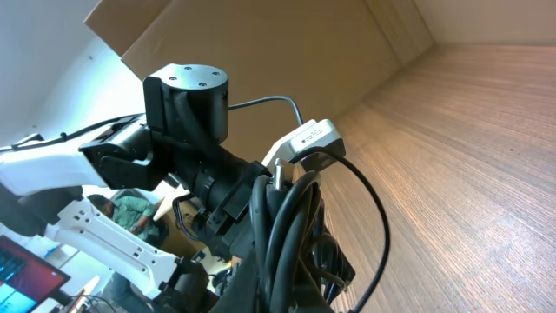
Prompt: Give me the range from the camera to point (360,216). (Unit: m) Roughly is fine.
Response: It's 0.51 m away.

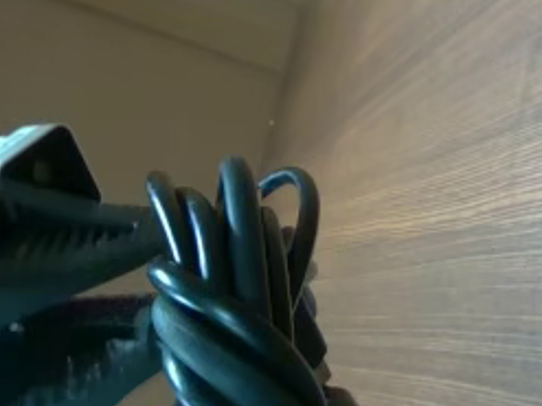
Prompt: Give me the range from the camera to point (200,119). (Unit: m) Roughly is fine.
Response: It's 0.95 m away.

